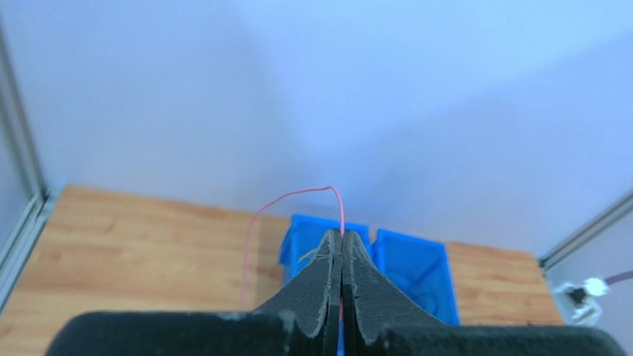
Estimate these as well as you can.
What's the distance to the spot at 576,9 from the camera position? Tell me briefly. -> Estimated at 538 millimeters.
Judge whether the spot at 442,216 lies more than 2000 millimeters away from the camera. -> No.
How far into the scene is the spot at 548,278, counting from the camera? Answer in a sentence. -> It's roughly 1014 millimeters from the lens.
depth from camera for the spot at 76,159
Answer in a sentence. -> The depth is 721 millimeters.
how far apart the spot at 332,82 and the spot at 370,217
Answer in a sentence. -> They're about 367 millimeters apart.
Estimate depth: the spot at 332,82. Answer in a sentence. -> It's roughly 618 millimeters from the lens.
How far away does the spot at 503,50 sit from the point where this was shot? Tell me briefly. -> Depth: 583 millimeters.
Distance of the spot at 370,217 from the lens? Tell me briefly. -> 881 millimeters, roughly.
